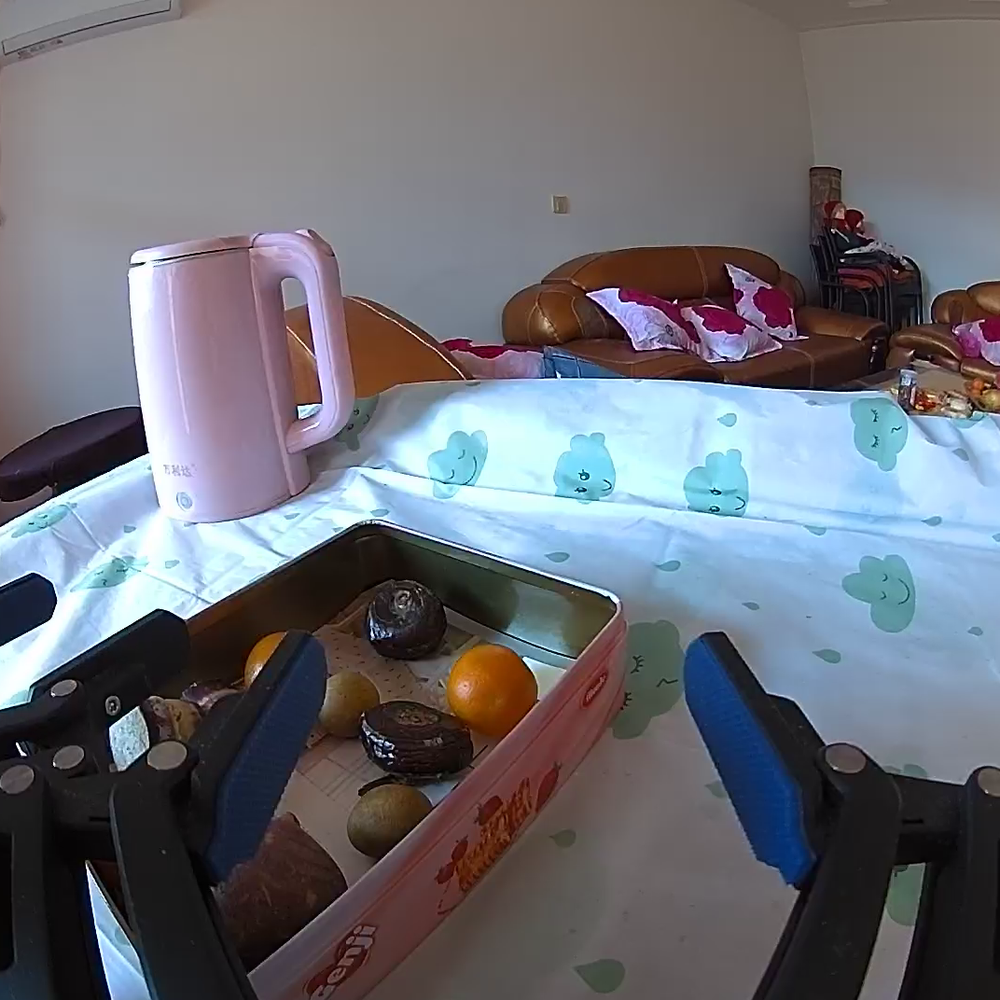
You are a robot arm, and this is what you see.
To focus on the dark passion fruit at [404, 616] instead of the pink electric kettle, should a photographer set the lens farther or nearer?
nearer
If you stood in front of the camera facing into its lens, which hand would be on the side of the pink electric kettle: left or right?
right
With only the camera's flash lighting them and equally reflective surfaces, which should I tell someone will look brighter, the dark passion fruit at [404, 616] or the pink electric kettle?
the dark passion fruit
Would a leftward swipe starting at the pink electric kettle, as seen by the camera, head toward the dark passion fruit at [404, 616]?
no
With a close-up lens at one fixed working distance, which of the pink electric kettle or the dark passion fruit at [404, 616] would take more scanning to image completely?
the pink electric kettle
Would someone be mistaken to describe the pink electric kettle as bigger than the dark passion fruit at [404, 616]?
no
